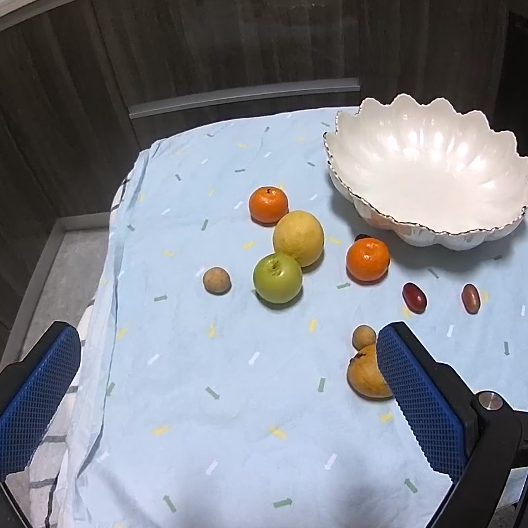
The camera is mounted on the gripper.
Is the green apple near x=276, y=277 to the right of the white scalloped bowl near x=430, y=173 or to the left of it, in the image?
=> Left
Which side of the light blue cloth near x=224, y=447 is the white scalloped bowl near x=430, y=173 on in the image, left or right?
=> Right
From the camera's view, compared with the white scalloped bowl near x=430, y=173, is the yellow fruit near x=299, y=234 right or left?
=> Left
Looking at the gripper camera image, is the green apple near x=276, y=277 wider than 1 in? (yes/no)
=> Yes
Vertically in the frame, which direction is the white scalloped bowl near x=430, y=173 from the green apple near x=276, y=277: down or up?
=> Up
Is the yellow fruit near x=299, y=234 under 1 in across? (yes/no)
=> No
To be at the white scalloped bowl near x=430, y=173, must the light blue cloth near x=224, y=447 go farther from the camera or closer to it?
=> Farther
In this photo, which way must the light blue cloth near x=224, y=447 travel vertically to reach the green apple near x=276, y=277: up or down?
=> Up
